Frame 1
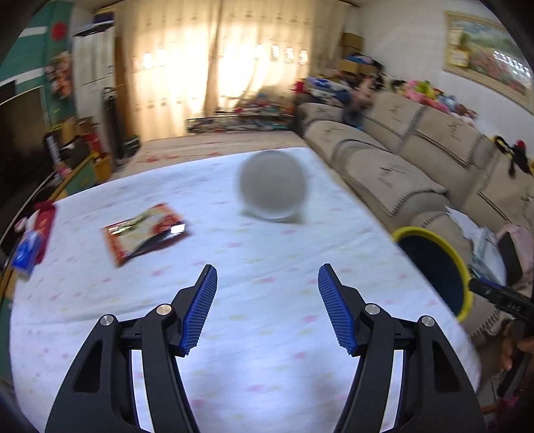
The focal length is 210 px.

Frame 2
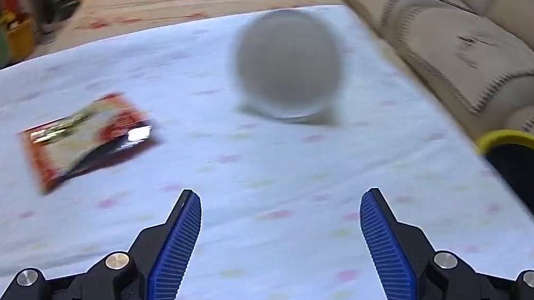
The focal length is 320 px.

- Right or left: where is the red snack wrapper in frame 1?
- Left
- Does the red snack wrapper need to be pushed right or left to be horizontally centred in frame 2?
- Right
